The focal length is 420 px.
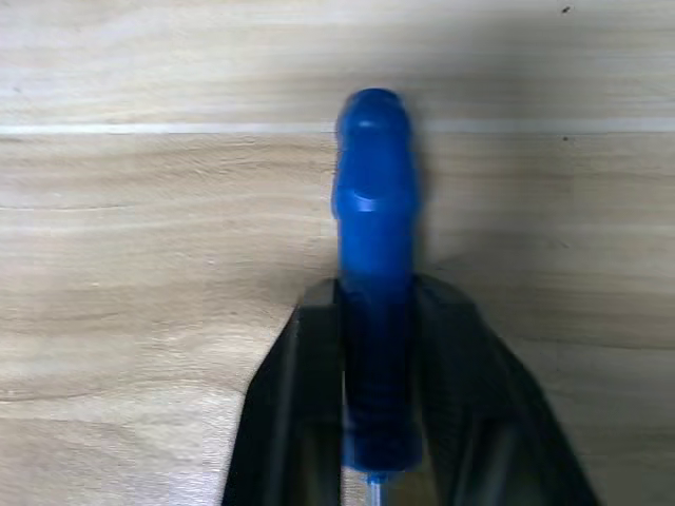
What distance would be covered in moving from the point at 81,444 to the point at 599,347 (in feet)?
0.43

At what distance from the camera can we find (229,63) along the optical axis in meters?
0.13

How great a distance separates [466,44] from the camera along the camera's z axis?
0.12m

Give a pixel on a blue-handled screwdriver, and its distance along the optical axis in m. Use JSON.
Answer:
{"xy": [374, 265], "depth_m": 0.089}

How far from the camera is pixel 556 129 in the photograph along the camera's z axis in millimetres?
112

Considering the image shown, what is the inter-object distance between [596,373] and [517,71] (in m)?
0.08

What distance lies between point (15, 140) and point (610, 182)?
0.18 meters

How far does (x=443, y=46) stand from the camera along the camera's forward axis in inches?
4.84

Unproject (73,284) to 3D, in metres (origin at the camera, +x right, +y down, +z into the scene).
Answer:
(-0.074, 0.009, 0.116)

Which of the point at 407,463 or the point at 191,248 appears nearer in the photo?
the point at 407,463

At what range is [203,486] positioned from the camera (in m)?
0.10

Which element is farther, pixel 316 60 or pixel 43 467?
pixel 316 60

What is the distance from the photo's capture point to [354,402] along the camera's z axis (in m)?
0.09

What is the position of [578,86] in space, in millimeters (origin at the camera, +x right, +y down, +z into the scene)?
(68, -47, 115)

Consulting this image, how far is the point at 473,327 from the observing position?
73mm

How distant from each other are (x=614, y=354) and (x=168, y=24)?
16.3 cm

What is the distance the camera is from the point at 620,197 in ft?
0.35

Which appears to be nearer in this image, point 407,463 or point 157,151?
point 407,463
